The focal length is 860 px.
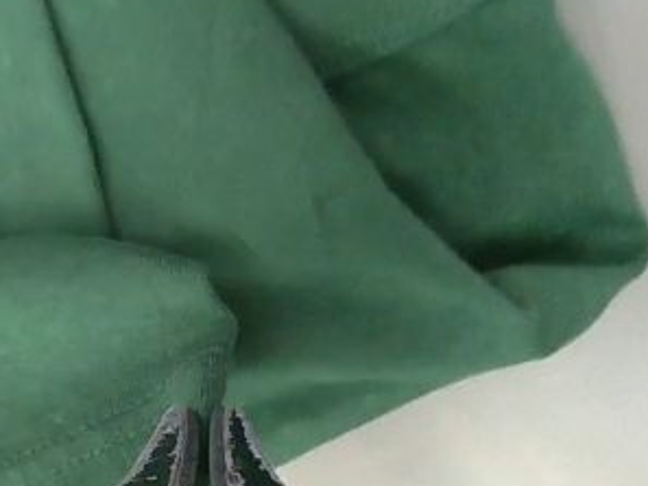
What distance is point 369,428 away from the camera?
18.8cm

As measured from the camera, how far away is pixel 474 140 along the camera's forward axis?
156mm

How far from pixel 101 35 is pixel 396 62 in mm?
57

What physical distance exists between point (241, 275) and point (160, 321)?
1.8 cm

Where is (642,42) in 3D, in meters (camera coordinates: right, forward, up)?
(0.054, 0.154, 0.034)

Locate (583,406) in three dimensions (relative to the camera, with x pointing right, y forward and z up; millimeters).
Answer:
(52, 176, -33)

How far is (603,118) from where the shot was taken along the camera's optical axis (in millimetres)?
153

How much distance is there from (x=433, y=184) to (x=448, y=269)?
0.019 metres

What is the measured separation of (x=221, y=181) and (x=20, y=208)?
0.156ft

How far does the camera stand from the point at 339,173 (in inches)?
6.00

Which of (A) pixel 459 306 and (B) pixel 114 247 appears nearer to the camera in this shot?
(A) pixel 459 306

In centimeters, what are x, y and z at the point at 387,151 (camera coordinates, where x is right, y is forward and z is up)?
(1.1, 15.9, 1.6)

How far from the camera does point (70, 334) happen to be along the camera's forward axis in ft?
0.549

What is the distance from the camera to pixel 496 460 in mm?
184

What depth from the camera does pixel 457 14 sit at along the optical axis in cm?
14.4

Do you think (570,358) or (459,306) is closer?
(459,306)

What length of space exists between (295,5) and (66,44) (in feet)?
0.159

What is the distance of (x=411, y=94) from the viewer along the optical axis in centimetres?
15.4

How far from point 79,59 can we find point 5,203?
0.117 feet

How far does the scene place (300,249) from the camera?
0.158 m

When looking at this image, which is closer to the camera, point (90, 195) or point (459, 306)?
point (459, 306)
